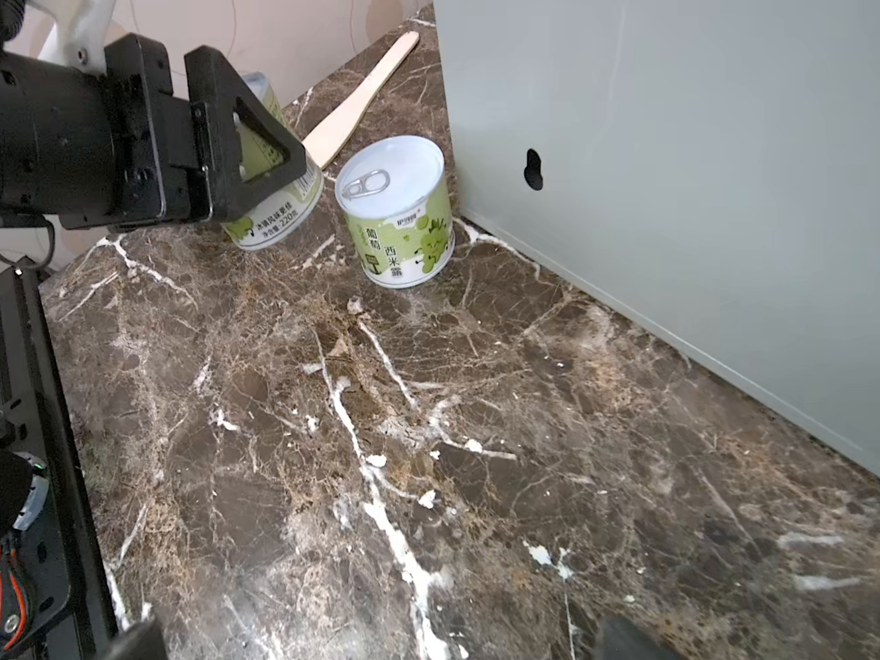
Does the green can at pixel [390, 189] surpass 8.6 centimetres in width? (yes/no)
No.
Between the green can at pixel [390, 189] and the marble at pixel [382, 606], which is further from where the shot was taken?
The green can.
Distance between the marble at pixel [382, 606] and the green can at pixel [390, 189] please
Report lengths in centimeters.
23.5 centimetres.
